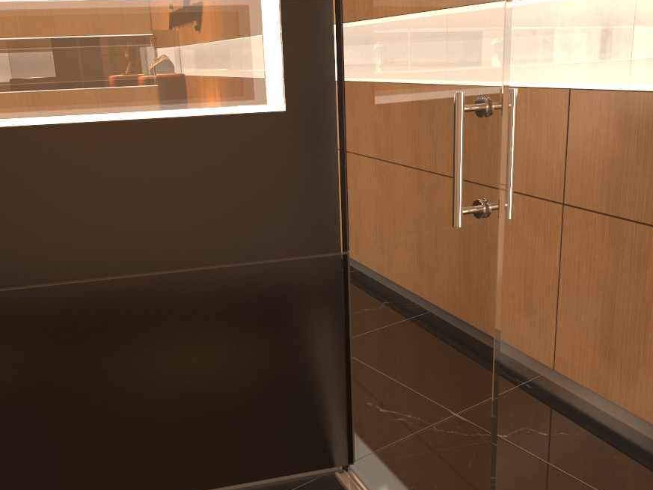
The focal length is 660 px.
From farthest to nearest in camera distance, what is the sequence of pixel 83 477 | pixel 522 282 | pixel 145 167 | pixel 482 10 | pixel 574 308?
pixel 522 282
pixel 574 308
pixel 83 477
pixel 145 167
pixel 482 10

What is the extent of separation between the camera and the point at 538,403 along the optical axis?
10.4 feet

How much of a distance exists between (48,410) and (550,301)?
2253 millimetres

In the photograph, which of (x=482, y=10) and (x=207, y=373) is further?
(x=207, y=373)

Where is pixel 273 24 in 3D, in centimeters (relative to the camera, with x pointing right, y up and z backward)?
(-17, 72, -215)

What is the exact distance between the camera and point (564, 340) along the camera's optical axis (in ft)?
10.4

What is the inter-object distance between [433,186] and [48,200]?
1223 mm

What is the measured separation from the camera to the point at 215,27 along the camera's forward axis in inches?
83.1

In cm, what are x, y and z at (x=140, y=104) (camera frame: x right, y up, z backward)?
(-60, 45, -211)

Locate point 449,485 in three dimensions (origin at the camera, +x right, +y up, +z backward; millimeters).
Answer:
(358, -702, -1944)

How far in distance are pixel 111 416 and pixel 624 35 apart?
2.42m

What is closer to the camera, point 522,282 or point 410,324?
point 410,324

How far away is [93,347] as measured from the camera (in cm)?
228

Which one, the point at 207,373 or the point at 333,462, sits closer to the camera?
the point at 207,373

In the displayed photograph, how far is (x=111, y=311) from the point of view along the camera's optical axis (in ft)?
7.41

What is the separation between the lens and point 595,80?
9.07 feet

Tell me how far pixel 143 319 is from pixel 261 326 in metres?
0.42

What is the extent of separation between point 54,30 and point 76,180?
0.46 m

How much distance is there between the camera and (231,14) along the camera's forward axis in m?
2.11

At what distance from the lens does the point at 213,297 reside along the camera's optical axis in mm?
2334

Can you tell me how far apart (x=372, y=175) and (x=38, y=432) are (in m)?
1.46

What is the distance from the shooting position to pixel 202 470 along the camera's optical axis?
2.50 m

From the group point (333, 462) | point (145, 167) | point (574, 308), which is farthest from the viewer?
point (574, 308)
